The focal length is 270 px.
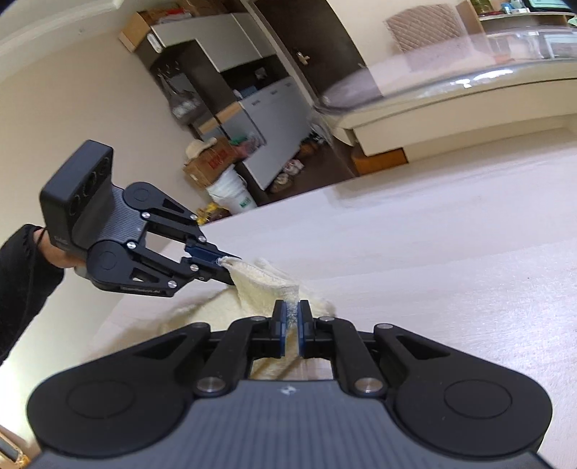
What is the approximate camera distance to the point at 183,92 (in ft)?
6.479

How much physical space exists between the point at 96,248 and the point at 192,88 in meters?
2.614

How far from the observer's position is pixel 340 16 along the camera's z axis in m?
1.205

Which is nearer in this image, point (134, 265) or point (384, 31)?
point (134, 265)

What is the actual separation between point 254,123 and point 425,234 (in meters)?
2.441

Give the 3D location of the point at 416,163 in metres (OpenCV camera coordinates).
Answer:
(0.139, -0.087, 0.261)

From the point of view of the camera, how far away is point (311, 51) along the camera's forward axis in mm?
2675

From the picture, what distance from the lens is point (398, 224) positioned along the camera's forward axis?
204mm

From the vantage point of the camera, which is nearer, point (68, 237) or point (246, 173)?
point (68, 237)

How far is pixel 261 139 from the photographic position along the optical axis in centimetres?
237.5

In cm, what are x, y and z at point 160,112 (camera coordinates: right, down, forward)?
(-111.7, -113.4, 193.3)

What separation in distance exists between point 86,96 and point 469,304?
2.377m

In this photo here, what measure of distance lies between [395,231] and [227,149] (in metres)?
2.142

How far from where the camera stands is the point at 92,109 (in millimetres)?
1430

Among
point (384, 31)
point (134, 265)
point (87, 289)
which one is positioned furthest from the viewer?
point (87, 289)

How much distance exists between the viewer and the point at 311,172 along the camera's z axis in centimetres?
237.5

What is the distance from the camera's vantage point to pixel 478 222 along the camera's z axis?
0.154 m

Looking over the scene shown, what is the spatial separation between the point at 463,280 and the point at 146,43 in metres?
2.674

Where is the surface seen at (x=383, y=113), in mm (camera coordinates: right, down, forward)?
(103, -143, 257)

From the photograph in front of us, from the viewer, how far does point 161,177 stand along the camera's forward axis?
1920 mm

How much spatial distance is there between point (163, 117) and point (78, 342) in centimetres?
189.9

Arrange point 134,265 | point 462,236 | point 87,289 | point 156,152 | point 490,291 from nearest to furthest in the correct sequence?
point 490,291
point 462,236
point 134,265
point 87,289
point 156,152
